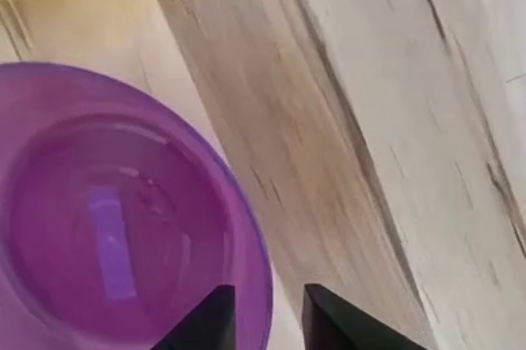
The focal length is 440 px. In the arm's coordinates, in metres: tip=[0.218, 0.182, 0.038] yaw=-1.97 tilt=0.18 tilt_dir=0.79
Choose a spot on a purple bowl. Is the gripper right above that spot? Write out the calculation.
Purple bowl: pixel (63, 240)
Spot straight below the gripper: (285, 241)
Offset right in the picture ≈ -0.082 m
Offset up in the picture ≈ -0.003 m
Picture right, in the arm's axes = (cos(yaw), sin(yaw)) = (cos(-1.97), sin(-1.97)) = (-0.389, -0.921)
Picture up, in the arm's axes = (-sin(yaw), cos(yaw)) = (0.921, -0.389)
Move = offset right × picture right + offset up × picture up = -0.082 × (-0.389, -0.921) + (-0.003) × (0.921, -0.389) = (0.029, 0.077) m
New position = tip + move = (0.218, 0.182) + (0.029, 0.077) = (0.247, 0.259) m
Length of the move = √(0.029² + 0.077²) = 0.082 m
Lined up (within 0.02 m)? 0.082 ≥ 0.02, so no
